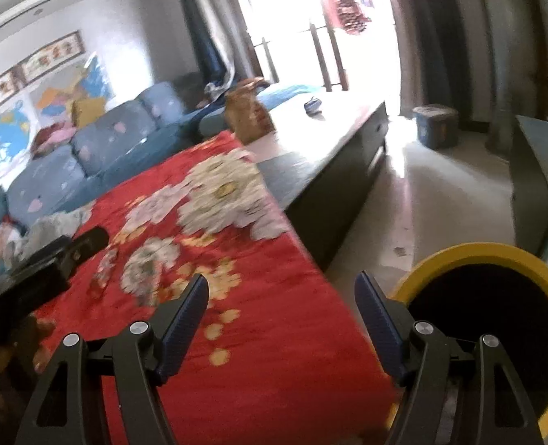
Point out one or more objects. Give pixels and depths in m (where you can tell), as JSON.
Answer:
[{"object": "blue box", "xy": [436, 126], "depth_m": 1.284}, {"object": "yellow-rimmed black trash bin", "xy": [503, 320]}, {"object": "dark low table", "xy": [332, 161], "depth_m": 0.757}, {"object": "red flowered blanket", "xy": [238, 324], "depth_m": 0.207}]

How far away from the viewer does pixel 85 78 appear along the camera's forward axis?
76.63 inches

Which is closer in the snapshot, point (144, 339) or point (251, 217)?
point (144, 339)

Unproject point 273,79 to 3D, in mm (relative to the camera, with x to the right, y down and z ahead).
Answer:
(-13, -1595, 2496)

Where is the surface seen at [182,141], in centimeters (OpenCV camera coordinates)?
(-82.9, -72.9, 208.6)

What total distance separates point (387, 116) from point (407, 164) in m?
0.321

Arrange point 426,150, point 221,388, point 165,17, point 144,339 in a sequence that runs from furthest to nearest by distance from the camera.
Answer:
point 165,17
point 426,150
point 221,388
point 144,339

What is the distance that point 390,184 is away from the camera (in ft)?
4.137

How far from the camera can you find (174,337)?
7.3 cm

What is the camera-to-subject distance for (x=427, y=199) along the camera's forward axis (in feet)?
3.514

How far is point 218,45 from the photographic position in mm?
2149

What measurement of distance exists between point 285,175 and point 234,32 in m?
2.458

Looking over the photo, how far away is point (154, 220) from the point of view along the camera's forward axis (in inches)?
16.27

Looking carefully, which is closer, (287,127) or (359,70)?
(287,127)

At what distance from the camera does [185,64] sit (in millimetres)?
2805

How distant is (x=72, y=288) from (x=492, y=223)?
55.56 inches

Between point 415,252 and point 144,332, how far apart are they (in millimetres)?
1010

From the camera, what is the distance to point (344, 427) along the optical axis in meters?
0.122
